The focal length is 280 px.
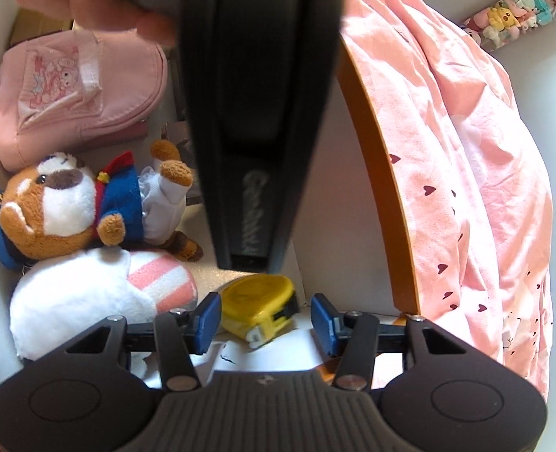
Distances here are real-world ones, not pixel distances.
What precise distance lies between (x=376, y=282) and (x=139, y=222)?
0.451 ft

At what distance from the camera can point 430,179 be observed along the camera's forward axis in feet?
0.828

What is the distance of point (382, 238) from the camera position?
150 mm

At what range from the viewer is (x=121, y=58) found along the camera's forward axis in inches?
5.45

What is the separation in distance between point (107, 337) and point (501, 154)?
1.742 feet

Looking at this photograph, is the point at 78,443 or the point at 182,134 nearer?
the point at 78,443

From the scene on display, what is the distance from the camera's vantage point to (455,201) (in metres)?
0.279

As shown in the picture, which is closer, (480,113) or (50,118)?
(50,118)

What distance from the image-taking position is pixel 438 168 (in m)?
0.266

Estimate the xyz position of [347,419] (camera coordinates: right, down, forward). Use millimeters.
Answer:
(13, 36, 44)

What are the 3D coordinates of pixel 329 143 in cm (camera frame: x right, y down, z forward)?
(3.2, -5.1, 17.3)

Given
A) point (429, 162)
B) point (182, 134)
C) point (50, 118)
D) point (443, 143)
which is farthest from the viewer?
point (443, 143)

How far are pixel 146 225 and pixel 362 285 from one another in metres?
0.133

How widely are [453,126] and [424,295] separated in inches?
12.26

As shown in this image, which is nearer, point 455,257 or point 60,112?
point 60,112

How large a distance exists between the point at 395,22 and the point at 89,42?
0.460m

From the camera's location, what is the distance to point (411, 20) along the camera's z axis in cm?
37.7

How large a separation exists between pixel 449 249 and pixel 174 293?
0.823 ft

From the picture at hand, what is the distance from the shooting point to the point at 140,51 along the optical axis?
14.8 centimetres

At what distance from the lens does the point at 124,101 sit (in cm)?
14.0

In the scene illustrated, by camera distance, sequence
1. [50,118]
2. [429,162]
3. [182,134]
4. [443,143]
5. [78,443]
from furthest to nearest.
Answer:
1. [443,143]
2. [429,162]
3. [182,134]
4. [50,118]
5. [78,443]

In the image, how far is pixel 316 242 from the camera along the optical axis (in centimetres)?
20.5

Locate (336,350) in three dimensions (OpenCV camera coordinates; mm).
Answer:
(21, 43, 92)
